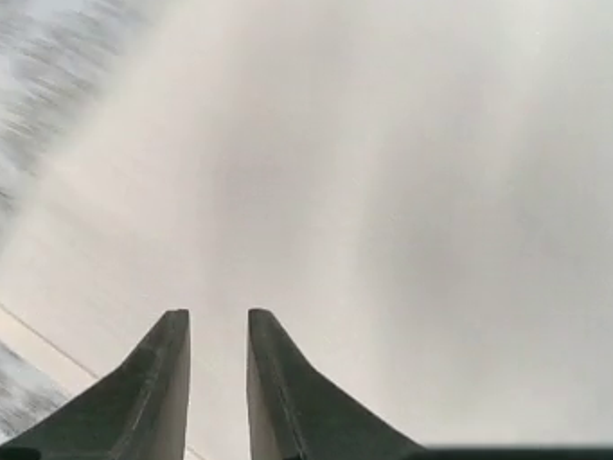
Taking 400 millimetres as the threshold, is the spot at (279, 203) beyond it from the camera? Reply YES or NO. NO
The spot at (51, 142) is how far from the spot at (462, 327), in mm? Just the number. 157
Checking: how far is the spot at (441, 94) from my camera right now, in mm? Just the number. 221
Depth reading at the spot at (462, 327), in mm? Just the number. 230
